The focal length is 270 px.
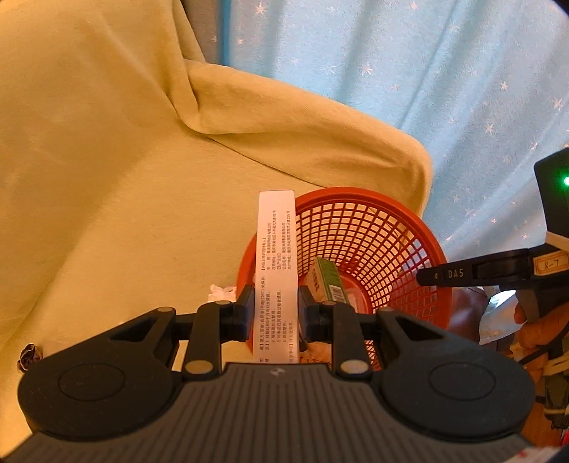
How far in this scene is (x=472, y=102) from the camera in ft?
1.315

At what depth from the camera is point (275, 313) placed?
5.46 inches

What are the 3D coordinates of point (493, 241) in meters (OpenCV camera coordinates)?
(0.576, 0.013, 0.556)

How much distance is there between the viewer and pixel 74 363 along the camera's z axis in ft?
0.167

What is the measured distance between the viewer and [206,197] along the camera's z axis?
47.1 centimetres

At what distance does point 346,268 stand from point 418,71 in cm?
42.5

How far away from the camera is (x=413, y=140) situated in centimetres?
41.0

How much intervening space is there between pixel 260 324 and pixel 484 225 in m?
0.741

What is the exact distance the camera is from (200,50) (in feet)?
1.502

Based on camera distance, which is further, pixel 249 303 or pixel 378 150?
pixel 378 150

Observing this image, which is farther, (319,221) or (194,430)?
(319,221)

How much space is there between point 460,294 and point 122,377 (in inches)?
39.49

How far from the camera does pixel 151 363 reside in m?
0.059

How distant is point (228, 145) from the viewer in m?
0.538

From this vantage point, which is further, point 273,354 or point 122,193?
point 122,193

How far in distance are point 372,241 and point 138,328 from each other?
31.0cm

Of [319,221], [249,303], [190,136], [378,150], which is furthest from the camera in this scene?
[190,136]

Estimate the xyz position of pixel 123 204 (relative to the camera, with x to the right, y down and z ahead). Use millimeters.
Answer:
(-302, -59, 432)

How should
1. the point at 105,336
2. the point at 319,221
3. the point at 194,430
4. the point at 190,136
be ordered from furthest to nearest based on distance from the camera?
the point at 190,136
the point at 319,221
the point at 105,336
the point at 194,430

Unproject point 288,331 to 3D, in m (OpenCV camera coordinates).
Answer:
(0.003, 0.050, 0.134)

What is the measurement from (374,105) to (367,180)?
185mm

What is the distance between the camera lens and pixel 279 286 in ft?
0.481

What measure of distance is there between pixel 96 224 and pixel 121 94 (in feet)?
0.805
